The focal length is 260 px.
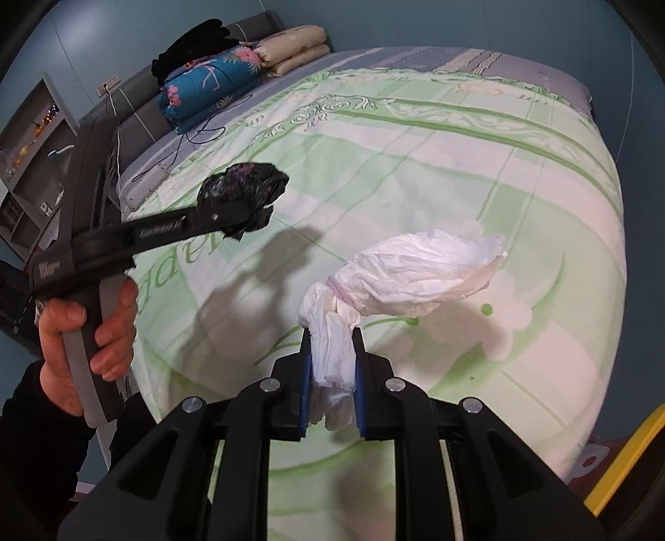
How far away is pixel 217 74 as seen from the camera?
3.242 ft

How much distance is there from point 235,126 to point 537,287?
823mm

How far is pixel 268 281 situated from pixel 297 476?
0.180m

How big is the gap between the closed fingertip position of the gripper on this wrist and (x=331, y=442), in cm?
8.0

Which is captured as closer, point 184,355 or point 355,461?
point 355,461

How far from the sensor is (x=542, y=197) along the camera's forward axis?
18.6cm

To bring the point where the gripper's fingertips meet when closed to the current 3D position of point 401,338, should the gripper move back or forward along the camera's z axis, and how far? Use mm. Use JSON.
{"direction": "forward", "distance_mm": 43}

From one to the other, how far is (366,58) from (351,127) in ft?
3.531

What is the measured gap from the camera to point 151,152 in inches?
47.63

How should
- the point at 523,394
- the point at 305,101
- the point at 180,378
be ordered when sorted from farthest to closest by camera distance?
the point at 305,101 → the point at 180,378 → the point at 523,394

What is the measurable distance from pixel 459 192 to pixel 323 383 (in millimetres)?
241

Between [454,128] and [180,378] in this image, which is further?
[454,128]

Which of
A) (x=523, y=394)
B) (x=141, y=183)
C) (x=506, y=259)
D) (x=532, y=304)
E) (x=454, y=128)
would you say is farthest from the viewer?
(x=141, y=183)

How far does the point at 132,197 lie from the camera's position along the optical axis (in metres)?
0.681

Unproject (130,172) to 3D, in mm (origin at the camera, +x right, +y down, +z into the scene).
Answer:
(-1272, -618, 1144)

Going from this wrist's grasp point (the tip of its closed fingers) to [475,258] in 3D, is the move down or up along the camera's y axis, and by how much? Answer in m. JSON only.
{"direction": "up", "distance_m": 0.041}

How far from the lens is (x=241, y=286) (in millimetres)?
256

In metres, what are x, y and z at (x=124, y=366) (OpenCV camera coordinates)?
(-0.147, 0.068, 0.126)

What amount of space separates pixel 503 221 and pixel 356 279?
0.174 metres

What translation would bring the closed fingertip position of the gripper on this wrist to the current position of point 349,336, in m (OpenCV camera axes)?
(0.006, -0.009, -0.025)

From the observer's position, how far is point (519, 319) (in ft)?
0.468

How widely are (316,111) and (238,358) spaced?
0.538 metres

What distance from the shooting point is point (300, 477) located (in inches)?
5.22

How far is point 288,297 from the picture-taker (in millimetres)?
230

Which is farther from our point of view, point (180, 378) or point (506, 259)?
point (180, 378)

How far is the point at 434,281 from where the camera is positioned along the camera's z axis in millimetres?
103

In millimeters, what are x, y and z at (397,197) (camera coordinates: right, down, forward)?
(72, -81, 270)
